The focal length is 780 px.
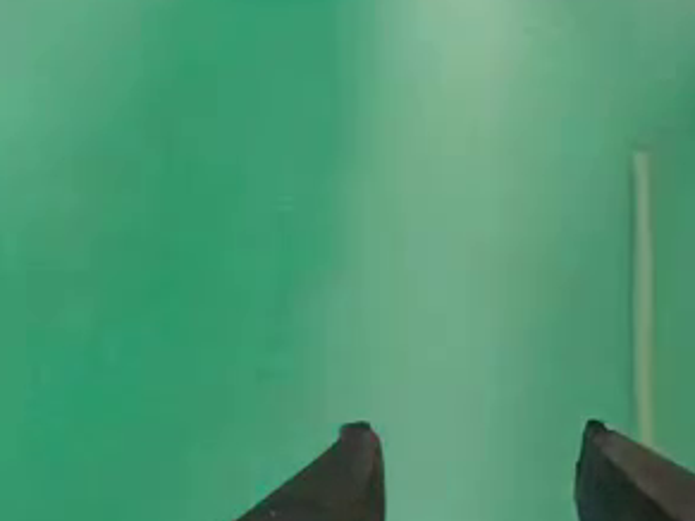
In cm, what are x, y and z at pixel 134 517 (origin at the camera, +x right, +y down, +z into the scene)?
(-7.5, 9.1, 27.4)

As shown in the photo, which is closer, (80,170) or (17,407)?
(17,407)

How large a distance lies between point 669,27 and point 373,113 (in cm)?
19.2

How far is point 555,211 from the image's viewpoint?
36.5 cm

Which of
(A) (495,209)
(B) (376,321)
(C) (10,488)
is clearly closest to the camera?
(C) (10,488)

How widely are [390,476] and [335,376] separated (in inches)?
1.84

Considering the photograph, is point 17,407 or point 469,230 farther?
point 469,230

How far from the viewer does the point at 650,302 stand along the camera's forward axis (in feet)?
1.107

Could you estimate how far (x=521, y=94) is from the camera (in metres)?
0.408

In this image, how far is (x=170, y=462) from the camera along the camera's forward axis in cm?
28.7

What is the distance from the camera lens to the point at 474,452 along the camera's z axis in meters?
0.294

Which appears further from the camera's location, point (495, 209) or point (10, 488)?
point (495, 209)

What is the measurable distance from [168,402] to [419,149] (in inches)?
6.72

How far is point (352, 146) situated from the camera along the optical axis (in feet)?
1.247

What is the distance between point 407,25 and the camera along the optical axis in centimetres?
43.2

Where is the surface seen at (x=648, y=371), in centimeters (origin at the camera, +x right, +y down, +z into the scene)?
(12.8, 4.7, 31.7)

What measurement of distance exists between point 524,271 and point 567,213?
0.042m

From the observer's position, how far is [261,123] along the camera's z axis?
385mm

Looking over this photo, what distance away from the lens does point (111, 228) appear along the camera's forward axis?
34.6 centimetres

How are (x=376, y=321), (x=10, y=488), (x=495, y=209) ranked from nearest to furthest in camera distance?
(x=10, y=488), (x=376, y=321), (x=495, y=209)

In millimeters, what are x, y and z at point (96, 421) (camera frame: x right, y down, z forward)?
(-93, 61, 295)

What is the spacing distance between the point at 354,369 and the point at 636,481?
0.234 metres

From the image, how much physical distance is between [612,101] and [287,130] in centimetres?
17.2
